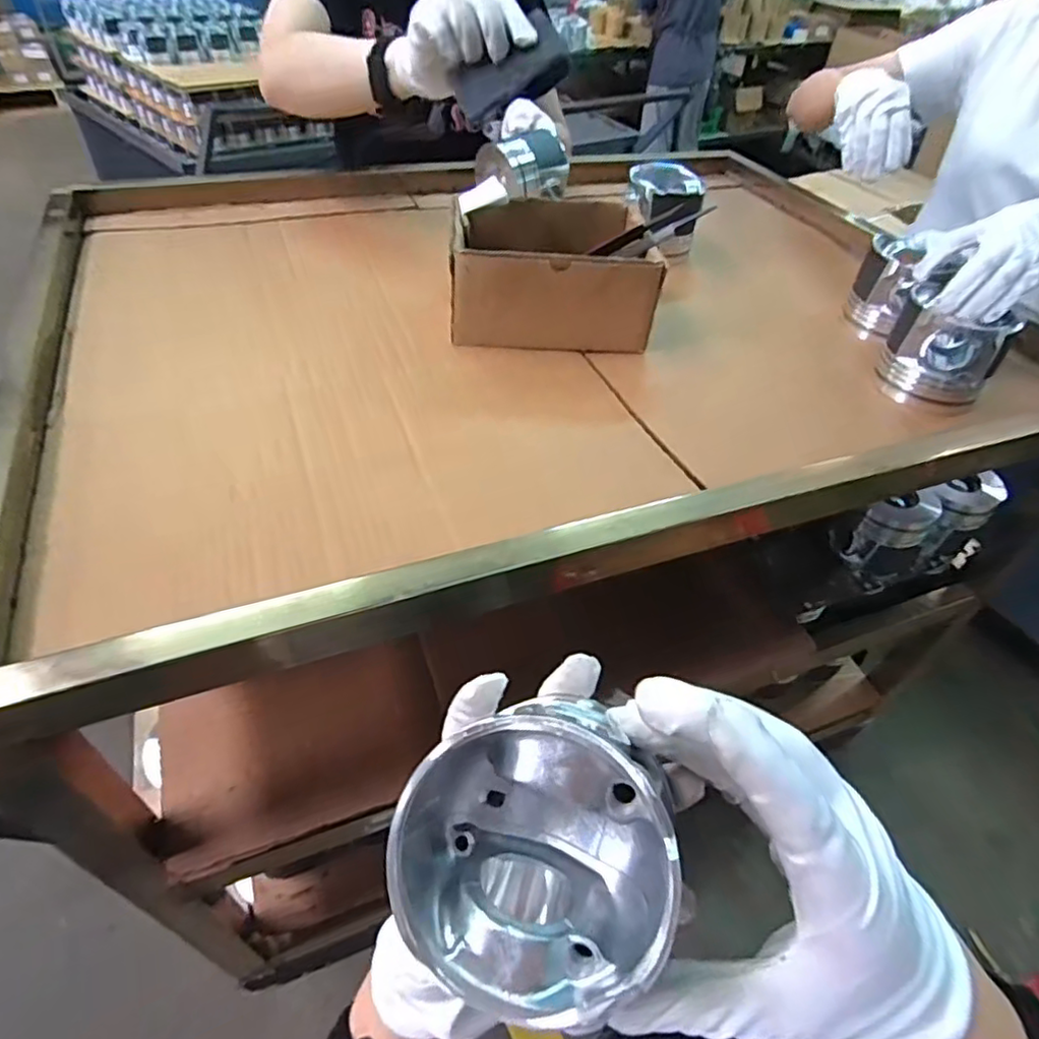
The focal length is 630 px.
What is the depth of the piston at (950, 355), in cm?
60.0
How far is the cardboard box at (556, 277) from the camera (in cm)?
65.2
